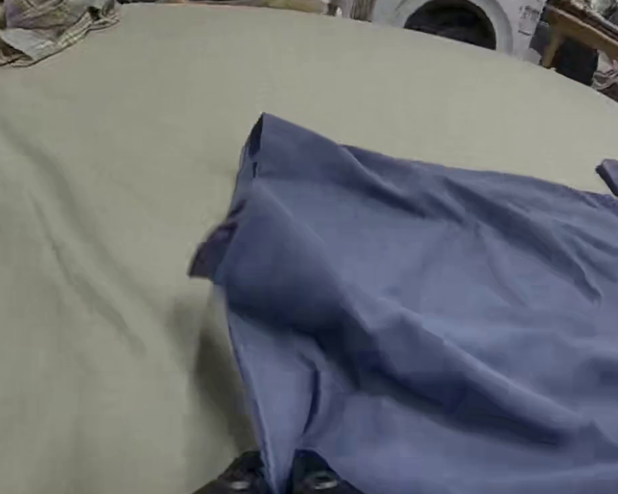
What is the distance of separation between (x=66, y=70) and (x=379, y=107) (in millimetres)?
402

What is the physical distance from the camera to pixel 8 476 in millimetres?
117

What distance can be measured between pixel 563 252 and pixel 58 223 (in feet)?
1.185

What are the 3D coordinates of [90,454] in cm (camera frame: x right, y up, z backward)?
(-9.8, -9.3, -13.7)

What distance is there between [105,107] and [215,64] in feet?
0.531

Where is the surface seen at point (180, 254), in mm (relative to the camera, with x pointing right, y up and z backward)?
(-78, -4, -223)

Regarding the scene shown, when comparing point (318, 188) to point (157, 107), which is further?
point (157, 107)

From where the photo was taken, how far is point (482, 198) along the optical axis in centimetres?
26.3

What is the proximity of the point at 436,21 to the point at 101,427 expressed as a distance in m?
1.431

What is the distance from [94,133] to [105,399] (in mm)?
251

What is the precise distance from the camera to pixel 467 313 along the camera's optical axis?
201 millimetres

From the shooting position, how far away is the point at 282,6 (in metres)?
1.391

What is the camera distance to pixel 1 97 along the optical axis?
1.141ft

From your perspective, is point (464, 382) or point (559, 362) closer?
point (464, 382)

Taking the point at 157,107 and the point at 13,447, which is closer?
the point at 13,447

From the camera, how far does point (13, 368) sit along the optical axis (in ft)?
0.503

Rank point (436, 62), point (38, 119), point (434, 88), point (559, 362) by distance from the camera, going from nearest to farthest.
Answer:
point (559, 362), point (38, 119), point (434, 88), point (436, 62)

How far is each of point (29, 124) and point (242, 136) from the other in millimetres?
223

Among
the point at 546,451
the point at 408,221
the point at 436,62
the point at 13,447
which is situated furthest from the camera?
the point at 436,62

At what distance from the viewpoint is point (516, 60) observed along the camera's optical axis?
2.737 ft

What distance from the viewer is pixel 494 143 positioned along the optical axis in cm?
40.5

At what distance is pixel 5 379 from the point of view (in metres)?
0.148

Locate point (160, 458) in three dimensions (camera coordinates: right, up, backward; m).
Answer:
(-0.065, -0.094, -0.143)
